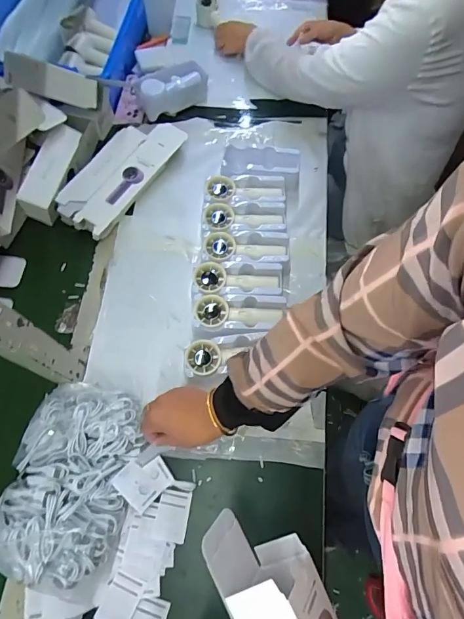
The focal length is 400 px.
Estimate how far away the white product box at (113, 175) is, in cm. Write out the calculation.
Edges: (167, 123), (77, 229)
Actual span ≈ 28.2 cm
Apparent span = √((167 − 77)² + (229 − 123)²) = 139 px
Depth = focal length × actual span / apparent span = 400 × 28.2 / 139 = 81.2 cm
